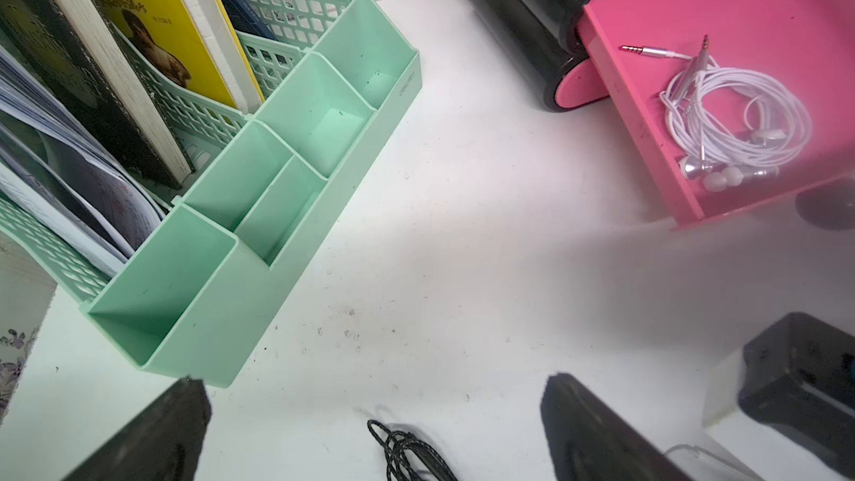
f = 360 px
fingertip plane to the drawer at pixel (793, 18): 22 cm
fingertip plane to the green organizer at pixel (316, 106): 27 cm
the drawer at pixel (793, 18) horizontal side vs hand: Right
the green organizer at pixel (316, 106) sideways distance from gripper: Left by 6 cm
